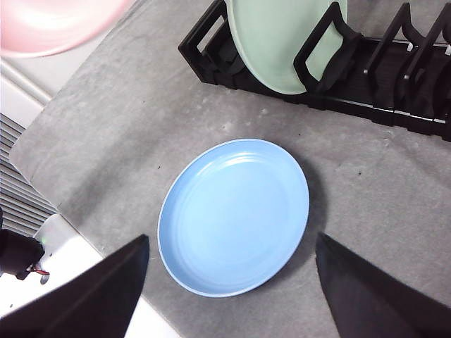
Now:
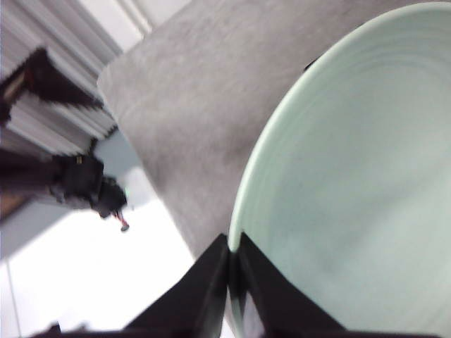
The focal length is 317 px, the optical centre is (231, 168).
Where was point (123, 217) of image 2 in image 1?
[42, 267]
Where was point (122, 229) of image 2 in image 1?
[43, 281]
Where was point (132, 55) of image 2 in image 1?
[38, 121]
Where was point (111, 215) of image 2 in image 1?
[29, 271]
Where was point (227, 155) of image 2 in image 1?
[138, 160]
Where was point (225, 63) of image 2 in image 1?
[123, 89]
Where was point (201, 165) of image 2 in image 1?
[114, 181]
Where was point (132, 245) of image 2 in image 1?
hidden
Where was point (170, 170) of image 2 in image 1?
[85, 200]
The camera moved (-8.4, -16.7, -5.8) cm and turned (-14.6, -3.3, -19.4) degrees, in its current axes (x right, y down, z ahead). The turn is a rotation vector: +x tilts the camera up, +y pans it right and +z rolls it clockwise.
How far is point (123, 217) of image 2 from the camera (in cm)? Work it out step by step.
In image 1: (42, 267)
Lens distortion: small
With the camera's turn undone = (42, 267) rotated by (14.6, 3.3, 19.4) degrees = (62, 122)
Shift in y = 122 - 217 = -95 px
Pixels from centre = 122 - 168 = -46 px
Depth = (focal length * move down - pixels from centre * move ahead) / shift = (317 * (-16.7) - (-46) * (-5.8)) / (-95) = (-5293.9 - 266.8) / (-95) = -5560.7 / (-95) = 58.5 cm
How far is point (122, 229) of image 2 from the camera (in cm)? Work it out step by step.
In image 1: (43, 281)
Lens distortion: small
With the camera's turn undone = (43, 281) rotated by (14.6, 3.3, 19.4) degrees = (60, 135)
Shift in y = 135 - 229 = -94 px
Pixels from centre = 135 - 168 = -33 px
Depth = (focal length * move down - pixels from centre * move ahead) / shift = (317 * (-16.7) - (-33) * (-5.8)) / (-94) = (-5293.9 - 191.4) / (-94) = -5485.3 / (-94) = 58.4 cm
